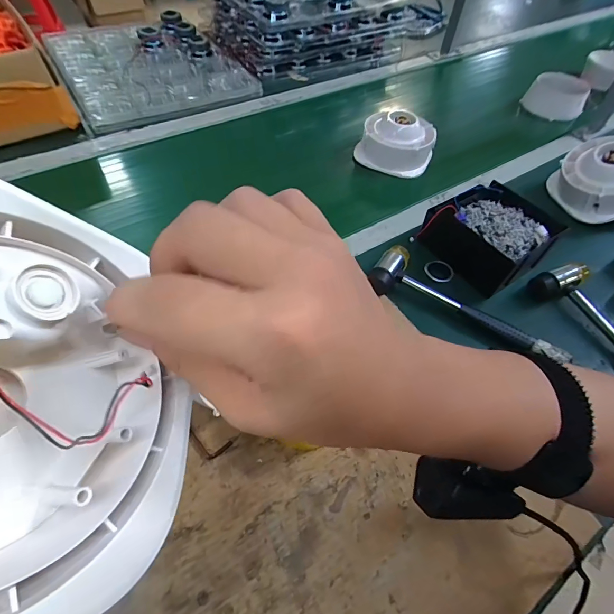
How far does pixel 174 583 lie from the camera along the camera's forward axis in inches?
11.30

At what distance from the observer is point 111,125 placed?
67.5 cm

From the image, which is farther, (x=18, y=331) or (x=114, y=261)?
(x=114, y=261)

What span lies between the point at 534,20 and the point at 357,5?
3.791 ft

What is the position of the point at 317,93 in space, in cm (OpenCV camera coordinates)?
(2.3, -48.5, 79.8)

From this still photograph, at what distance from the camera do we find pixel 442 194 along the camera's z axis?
0.614 metres

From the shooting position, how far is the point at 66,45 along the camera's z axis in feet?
2.707

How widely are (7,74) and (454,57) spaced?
3.362ft

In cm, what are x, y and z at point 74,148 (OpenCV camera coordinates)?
(-42.0, -28.7, 63.6)

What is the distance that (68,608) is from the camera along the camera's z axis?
0.372 feet

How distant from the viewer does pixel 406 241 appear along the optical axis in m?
0.537

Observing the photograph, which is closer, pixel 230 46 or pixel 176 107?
pixel 176 107

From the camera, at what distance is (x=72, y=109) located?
635mm

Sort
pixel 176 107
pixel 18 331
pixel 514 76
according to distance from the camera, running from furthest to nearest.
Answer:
pixel 514 76
pixel 176 107
pixel 18 331

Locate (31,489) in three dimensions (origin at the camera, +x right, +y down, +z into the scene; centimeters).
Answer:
(-10.4, 6.9, 13.2)

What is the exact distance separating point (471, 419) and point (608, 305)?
1.570 feet

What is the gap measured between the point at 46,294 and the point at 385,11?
3.494ft

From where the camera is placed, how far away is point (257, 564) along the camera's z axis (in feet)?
0.971

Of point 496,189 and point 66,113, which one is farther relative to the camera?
point 66,113

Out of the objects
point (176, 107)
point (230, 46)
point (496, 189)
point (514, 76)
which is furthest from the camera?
point (514, 76)

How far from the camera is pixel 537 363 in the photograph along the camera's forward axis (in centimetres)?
19.6

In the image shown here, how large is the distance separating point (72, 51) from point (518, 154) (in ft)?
3.369
